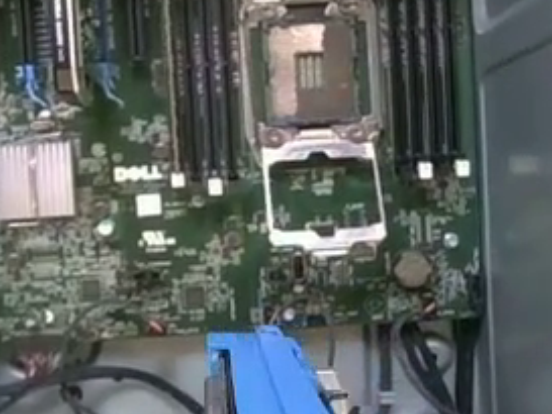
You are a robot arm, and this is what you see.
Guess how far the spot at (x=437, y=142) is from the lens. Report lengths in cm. Looks like 45.8 cm.
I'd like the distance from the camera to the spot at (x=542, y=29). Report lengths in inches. I'd estimate 14.8 in.
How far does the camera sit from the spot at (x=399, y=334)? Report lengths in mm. That's 471 mm.
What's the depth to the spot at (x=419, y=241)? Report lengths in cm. The spot at (x=419, y=241) sits about 46.0 cm away.
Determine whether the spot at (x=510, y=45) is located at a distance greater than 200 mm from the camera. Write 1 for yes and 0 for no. 1
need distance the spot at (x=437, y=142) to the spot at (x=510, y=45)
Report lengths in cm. Around 6.9 cm.
